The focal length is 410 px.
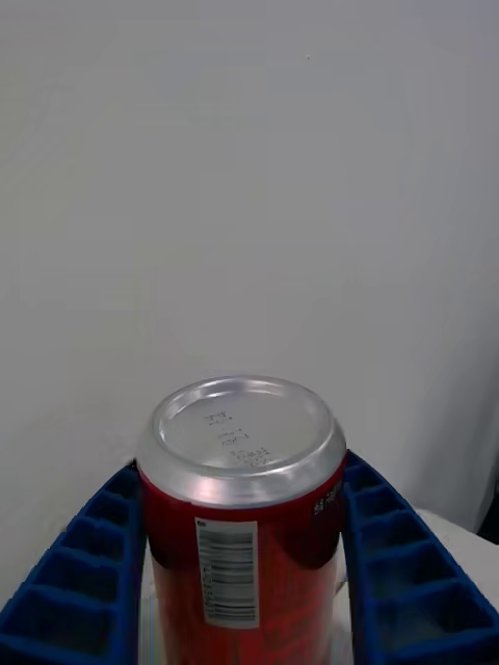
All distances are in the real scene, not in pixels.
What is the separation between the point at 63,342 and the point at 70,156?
0.08 m

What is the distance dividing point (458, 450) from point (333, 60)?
0.67 metres

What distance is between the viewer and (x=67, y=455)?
0.19m

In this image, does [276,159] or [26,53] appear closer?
[26,53]

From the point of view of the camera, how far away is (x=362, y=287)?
353 millimetres

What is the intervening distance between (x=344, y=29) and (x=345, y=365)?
0.25 m

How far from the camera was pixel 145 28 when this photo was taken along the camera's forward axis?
17.0 cm

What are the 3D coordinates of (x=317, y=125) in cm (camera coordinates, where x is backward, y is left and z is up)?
(-26.1, -4.5, 13.5)

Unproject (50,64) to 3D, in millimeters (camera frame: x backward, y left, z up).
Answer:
(-150, 73, 100)

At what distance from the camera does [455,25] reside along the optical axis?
34.7cm

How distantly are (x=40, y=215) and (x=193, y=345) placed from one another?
0.10 meters

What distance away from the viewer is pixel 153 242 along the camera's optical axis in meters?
0.20

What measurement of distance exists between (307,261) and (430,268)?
0.22 m

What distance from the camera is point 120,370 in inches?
7.92

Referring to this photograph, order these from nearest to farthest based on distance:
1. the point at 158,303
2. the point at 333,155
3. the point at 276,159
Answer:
the point at 158,303 → the point at 276,159 → the point at 333,155

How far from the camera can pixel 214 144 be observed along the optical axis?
0.21 meters

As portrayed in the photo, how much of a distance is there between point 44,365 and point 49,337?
1.3cm

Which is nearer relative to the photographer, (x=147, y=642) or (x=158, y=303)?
(x=158, y=303)

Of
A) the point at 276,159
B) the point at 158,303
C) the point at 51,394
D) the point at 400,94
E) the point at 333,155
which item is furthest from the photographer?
the point at 400,94

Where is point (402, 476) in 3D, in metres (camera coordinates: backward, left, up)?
(-0.546, -0.208, -0.191)

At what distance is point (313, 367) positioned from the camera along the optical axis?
330 mm

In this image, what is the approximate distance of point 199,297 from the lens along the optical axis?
22.7cm

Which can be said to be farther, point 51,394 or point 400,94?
point 400,94
